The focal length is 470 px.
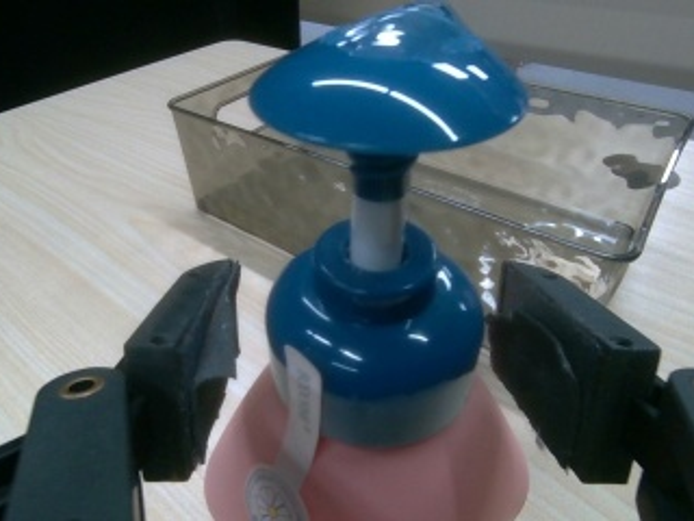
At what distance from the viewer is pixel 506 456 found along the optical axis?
0.087 meters

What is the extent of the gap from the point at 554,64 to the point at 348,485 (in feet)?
5.578

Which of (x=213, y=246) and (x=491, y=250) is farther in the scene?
(x=213, y=246)

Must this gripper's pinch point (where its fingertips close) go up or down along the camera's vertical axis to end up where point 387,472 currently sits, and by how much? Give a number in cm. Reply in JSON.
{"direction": "down", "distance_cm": 3.0}

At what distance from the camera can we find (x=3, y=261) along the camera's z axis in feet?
0.950

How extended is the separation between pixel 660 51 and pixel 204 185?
5.002 ft

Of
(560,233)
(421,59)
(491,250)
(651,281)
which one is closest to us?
(421,59)

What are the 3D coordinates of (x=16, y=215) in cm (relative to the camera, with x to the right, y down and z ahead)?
(-23.9, -3.2, 32.6)

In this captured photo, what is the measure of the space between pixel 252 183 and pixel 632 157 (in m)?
0.229

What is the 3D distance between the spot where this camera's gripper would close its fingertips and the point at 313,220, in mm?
149

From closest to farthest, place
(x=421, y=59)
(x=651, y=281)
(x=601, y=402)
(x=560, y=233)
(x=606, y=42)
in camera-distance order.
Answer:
1. (x=421, y=59)
2. (x=601, y=402)
3. (x=651, y=281)
4. (x=560, y=233)
5. (x=606, y=42)

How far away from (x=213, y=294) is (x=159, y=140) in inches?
14.97

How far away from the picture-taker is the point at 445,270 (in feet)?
0.225

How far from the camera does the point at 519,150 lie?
13.14 inches

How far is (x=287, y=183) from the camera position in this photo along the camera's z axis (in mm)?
253

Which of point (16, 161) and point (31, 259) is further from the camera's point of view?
point (16, 161)

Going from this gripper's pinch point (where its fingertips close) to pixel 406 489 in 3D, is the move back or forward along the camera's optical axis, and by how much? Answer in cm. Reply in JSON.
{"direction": "back", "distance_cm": 3.0}

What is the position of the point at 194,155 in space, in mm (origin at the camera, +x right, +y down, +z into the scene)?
(-97, -67, 293)

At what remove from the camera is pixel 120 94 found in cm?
50.1

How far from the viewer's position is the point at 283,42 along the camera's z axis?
1479mm

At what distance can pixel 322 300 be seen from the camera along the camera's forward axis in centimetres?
6.9

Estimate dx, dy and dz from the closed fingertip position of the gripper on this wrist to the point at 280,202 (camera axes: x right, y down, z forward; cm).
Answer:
(-4.1, -3.9, 15.4)

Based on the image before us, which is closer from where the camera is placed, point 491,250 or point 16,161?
point 491,250

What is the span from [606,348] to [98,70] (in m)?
1.291

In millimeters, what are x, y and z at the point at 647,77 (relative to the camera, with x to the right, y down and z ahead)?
(870, -533, 1405)

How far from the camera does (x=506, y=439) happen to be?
87 millimetres

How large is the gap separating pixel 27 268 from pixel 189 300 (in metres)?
0.271
